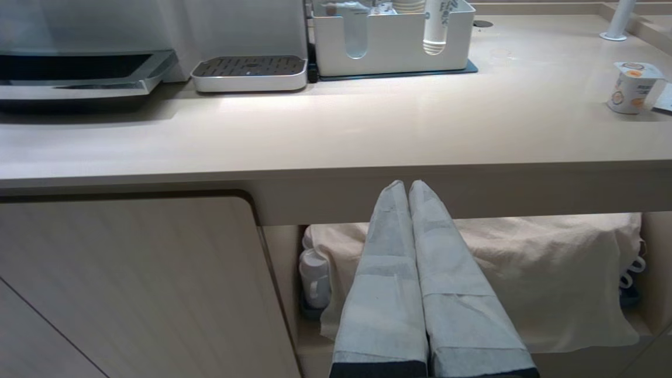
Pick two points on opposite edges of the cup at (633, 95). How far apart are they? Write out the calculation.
Actual span ≈ 7.7 cm
Opposite edges: (629, 114), (640, 62)
Span in pixels = √((640 − 629)² + (114 − 62)²) = 53 px
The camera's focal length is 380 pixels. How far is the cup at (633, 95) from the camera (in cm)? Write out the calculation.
Distance = focal length × actual span / span in pixels = 380 × 7.7 / 53 = 55.2 cm
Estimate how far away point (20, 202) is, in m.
0.491
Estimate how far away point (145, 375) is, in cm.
82.5
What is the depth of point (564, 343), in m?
0.847
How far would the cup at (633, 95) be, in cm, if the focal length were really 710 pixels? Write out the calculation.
Distance = focal length × actual span / span in pixels = 710 × 7.7 / 53 = 103.2 cm
